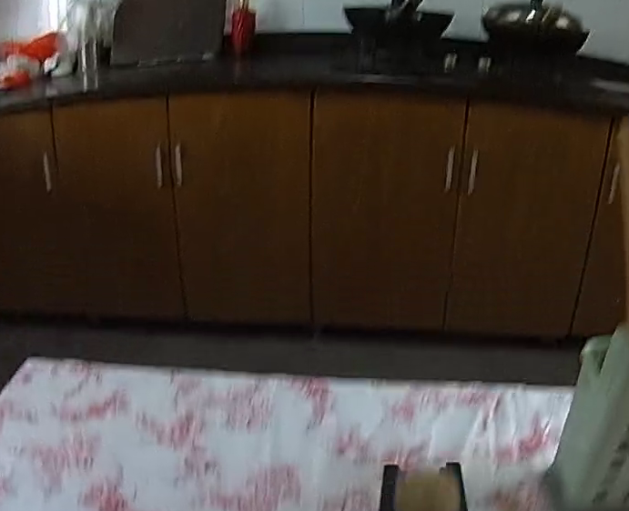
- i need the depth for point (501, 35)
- About 144 cm
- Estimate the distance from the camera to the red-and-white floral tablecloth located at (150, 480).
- About 33 cm
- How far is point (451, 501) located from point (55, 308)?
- About 182 cm
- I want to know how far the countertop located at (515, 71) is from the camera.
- About 141 cm
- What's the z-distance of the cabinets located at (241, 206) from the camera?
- About 147 cm
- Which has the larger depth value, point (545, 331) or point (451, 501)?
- Point (545, 331)
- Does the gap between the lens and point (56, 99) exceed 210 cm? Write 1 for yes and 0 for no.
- 0
